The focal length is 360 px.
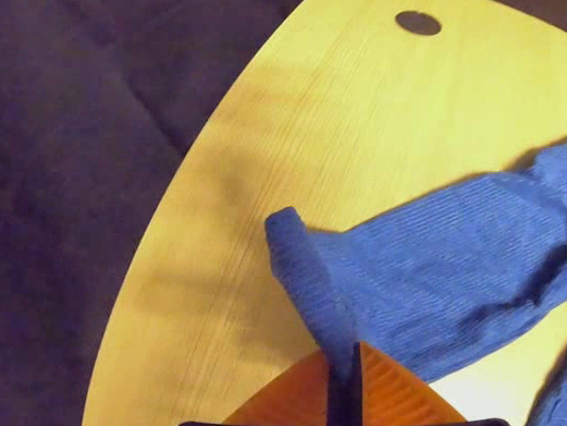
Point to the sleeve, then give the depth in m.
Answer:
(451,281), 0.211 m

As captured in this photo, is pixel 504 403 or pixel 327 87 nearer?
pixel 504 403

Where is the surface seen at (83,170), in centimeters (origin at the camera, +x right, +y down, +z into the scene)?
(-33.7, -8.1, 51.0)

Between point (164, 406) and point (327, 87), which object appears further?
point (327, 87)

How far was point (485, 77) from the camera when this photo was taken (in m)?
0.263

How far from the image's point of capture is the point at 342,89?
278 mm

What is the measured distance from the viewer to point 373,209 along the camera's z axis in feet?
0.775

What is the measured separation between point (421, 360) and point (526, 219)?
140 millimetres

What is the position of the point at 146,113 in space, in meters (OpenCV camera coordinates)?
(-0.241, -0.191, 0.547)

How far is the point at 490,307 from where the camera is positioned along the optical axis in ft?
0.658

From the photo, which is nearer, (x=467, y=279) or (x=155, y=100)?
(x=467, y=279)

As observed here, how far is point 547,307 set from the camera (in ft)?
0.609

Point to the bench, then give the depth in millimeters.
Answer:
(342,106), 272 millimeters

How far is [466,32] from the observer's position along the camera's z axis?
28.7cm

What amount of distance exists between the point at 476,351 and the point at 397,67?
0.901 ft

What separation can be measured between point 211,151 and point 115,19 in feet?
1.035

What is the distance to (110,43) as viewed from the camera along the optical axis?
0.393 m

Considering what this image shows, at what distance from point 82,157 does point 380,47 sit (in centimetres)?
47.0

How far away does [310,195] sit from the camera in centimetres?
24.7
